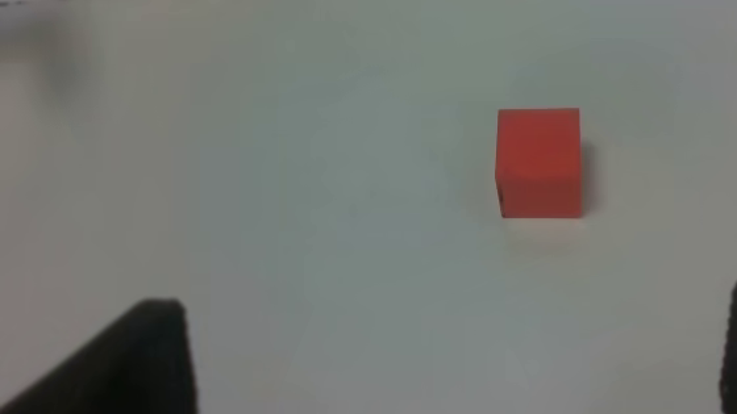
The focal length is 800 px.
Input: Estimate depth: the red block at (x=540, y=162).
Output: 37.6 centimetres
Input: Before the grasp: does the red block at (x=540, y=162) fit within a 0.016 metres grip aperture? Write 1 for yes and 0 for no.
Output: 0
